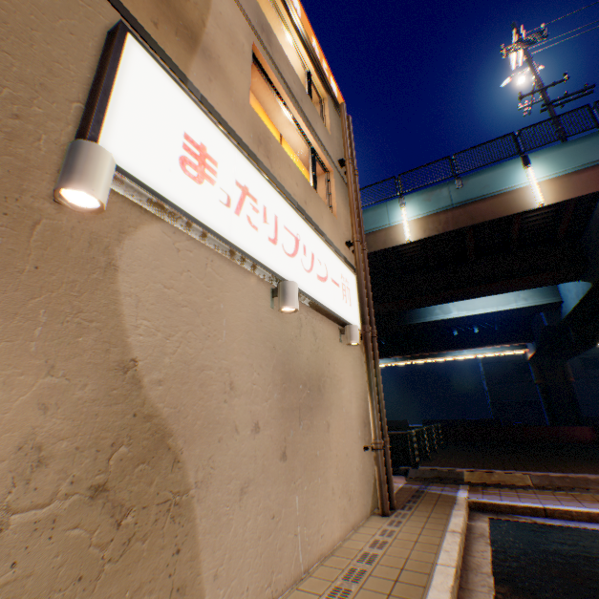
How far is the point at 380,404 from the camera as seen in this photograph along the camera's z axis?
723 centimetres

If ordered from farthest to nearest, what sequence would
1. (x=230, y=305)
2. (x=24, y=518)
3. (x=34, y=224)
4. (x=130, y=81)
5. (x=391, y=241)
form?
(x=391, y=241), (x=230, y=305), (x=130, y=81), (x=34, y=224), (x=24, y=518)

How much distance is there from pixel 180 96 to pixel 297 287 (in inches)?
101

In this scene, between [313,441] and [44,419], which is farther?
[313,441]

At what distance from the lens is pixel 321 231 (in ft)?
22.6

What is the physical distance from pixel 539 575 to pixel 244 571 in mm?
4101

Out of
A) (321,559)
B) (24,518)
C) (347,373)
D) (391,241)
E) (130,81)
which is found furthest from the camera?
(391,241)

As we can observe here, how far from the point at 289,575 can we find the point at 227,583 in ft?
3.84

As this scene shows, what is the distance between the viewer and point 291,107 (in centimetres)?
689

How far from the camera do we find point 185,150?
3.14 metres

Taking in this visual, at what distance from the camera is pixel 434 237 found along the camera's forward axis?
13870mm

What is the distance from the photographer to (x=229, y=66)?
473 centimetres

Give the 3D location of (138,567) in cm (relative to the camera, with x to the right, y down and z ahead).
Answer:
(-116, 193, 218)

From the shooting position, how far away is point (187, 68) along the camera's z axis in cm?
381

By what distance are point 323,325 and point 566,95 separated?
52.4 ft

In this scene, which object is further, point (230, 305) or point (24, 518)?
point (230, 305)

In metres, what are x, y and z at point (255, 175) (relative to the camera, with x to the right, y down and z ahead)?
(-0.62, -1.74, 4.30)

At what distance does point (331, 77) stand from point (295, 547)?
12298 millimetres

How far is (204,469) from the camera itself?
9.38 ft

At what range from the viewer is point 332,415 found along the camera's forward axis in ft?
18.2

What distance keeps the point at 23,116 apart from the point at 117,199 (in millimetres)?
738

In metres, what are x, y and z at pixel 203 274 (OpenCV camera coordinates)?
(-1.06, -0.27, 3.34)

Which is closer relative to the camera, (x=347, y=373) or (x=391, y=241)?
(x=347, y=373)
